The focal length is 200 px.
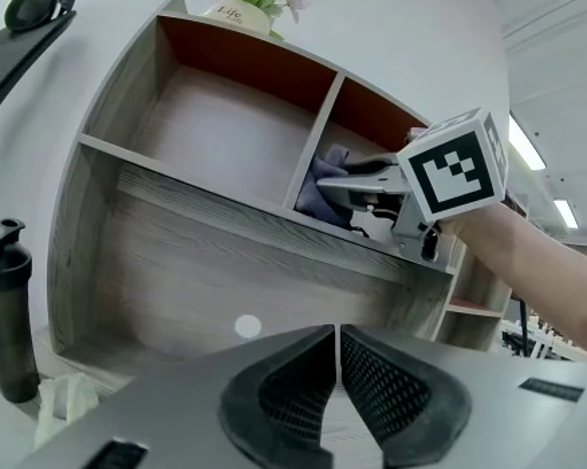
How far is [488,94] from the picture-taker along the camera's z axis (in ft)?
1.317

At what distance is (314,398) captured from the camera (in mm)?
86

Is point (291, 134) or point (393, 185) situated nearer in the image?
point (393, 185)

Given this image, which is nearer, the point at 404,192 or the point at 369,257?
the point at 404,192

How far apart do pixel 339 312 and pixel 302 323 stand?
79 millimetres

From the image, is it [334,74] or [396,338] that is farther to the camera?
[334,74]

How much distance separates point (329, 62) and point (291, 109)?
5.51 inches

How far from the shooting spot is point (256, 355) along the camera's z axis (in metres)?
0.078

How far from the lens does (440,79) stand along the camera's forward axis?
375 mm

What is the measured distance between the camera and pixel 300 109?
35.4cm

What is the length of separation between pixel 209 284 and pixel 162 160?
0.780 feet

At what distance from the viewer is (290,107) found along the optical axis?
35.2cm

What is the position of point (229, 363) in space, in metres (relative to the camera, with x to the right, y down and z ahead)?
(-0.026, 0.049, 0.072)

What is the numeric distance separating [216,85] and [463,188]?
1.418 ft

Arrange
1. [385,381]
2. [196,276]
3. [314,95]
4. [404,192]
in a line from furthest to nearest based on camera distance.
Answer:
[196,276] → [314,95] → [404,192] → [385,381]

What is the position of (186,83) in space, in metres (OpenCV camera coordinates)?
(-0.217, -0.281, 0.323)

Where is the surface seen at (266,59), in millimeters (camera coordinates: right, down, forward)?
(-54, -260, 250)

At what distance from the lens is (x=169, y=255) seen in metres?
0.347

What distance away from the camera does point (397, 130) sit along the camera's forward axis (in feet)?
0.985

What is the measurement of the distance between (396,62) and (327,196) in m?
0.445

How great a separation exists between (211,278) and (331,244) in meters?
0.226

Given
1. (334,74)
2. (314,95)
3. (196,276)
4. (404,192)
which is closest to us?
(404,192)

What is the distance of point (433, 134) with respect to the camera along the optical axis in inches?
4.32
